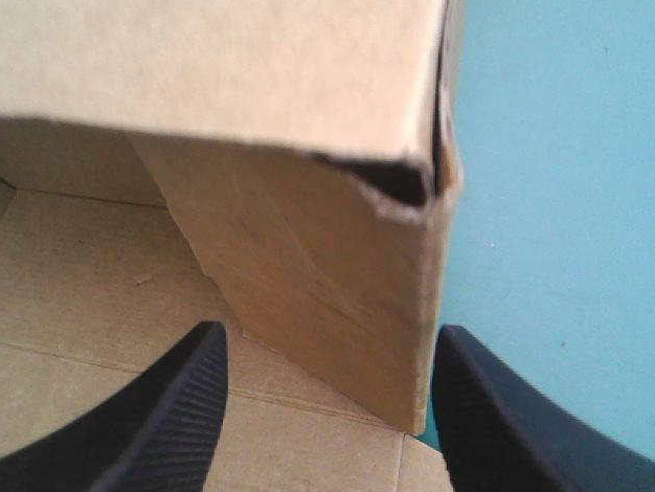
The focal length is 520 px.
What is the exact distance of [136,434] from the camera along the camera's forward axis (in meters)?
0.075

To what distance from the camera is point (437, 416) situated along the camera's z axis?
118mm

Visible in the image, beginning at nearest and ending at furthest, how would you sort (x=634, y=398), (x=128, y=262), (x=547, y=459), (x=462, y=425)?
(x=547, y=459)
(x=462, y=425)
(x=634, y=398)
(x=128, y=262)

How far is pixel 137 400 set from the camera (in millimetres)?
85

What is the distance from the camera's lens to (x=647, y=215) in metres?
0.273

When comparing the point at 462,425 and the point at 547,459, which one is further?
the point at 462,425

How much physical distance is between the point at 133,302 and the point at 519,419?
0.814 ft

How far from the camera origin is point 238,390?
0.870ft

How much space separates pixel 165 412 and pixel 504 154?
0.845 feet

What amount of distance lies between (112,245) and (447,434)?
247 millimetres

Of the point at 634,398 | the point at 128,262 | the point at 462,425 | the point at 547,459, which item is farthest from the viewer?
the point at 128,262

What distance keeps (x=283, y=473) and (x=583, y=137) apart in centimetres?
23.7

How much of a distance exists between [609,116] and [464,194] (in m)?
0.091

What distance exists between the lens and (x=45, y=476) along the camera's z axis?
0.063 m

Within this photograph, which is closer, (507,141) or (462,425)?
(462,425)

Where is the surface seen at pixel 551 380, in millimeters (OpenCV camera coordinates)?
(110, 66, 260)

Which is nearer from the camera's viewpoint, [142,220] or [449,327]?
[449,327]

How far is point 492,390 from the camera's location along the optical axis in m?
0.090

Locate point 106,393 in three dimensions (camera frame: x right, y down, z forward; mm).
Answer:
(-116, 77, 275)

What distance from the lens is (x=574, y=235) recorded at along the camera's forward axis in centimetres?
27.6

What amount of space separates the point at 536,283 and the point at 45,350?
0.881 feet

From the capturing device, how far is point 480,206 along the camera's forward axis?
0.288 m

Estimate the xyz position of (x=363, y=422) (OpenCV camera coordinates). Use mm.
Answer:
(17, 85, 254)
